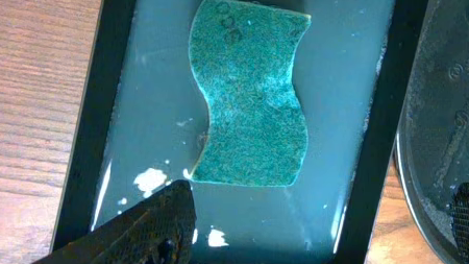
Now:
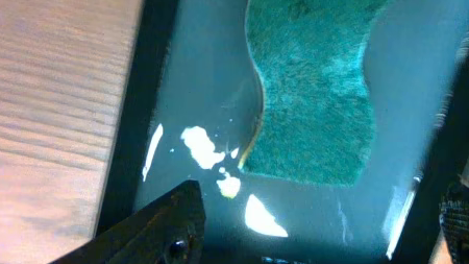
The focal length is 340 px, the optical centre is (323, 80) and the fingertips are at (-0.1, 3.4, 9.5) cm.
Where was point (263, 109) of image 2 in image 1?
[209, 124]
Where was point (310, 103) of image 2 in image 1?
[248, 115]
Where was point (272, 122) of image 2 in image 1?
[217, 134]
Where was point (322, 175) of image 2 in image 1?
[264, 178]
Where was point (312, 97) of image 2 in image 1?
[250, 110]
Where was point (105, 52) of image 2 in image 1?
[60, 84]
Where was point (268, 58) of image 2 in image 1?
[210, 79]
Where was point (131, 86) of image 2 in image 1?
[86, 114]
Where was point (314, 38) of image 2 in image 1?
[247, 59]
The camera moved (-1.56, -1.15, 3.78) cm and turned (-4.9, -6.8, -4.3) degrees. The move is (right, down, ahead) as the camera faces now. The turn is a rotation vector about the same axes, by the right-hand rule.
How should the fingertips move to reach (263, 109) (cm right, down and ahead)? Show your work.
In image 1: (209, 124)
Lens distortion: small
Corrected for the turn = (209, 124) rotated by (4.9, 6.8, 4.3) degrees = (251, 87)
Disparity in y = 87 − 109 = -22 px
Pixels from centre = 87 − 80 = 7 px
Depth = (focal length × move down − pixels from centre × move ahead) ÷ disparity = (340 × (-1.15) − 7 × 3.78) ÷ (-22) = (-391 − 26.46) ÷ (-22) = -417.46 ÷ (-22) = 19.0 cm
Right of the camera = (x − centre x) × depth ÷ focal length = (263 − 323) × 19.0 ÷ 340 = -3.4 cm
Down from the camera = (y − centre y) × depth ÷ focal length = (109 − 80) × 19.0 ÷ 340 = 1.6 cm
Offset = (right, down, depth) − fingertips = (-3.4, 1.6, 19.0) − (-0.1, 3.4, 9.5) = (-3.3, -1.8, 9.5) cm
Between the fingers? no
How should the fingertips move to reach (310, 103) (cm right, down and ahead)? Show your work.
In image 1: (248, 115)
Lens distortion: small
Corrected for the turn = (248, 115) rotated by (4.9, 6.8, 4.3) degrees = (288, 81)
Disparity in x = 288 − 310 = -22 px
Pixels from centre = 288 − 323 = -35 px
Depth = (focal length × move right − pixels from centre × move ahead) ÷ disparity = (340 × (-1.56) − (-35) × 3.78) ÷ (-22) = (-530.4 − (-132.3)) ÷ (-22) = -398.1 ÷ (-22) = 18.1 cm
Right of the camera = (x − centre x) × depth ÷ focal length = (310 − 323) × 18.1 ÷ 340 = -0.7 cm
Down from the camera = (y − centre y) × depth ÷ focal length = (103 − 80) × 18.1 ÷ 340 = 1.2 cm
Offset = (right, down, depth) − fingertips = (-0.7, 1.2, 18.1) − (-0.1, 3.4, 9.5) = (-0.6, -2.2, 8.6) cm
Between the fingers? no
